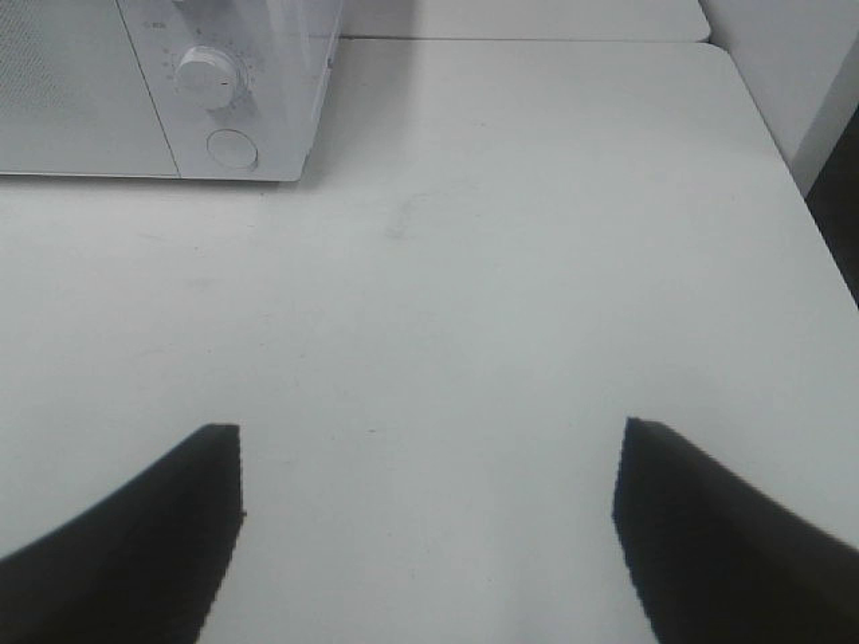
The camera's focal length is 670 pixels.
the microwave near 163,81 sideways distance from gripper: left: 17 centimeters
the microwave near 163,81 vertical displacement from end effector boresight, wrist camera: up: 5 centimeters
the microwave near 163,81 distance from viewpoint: 46 centimeters
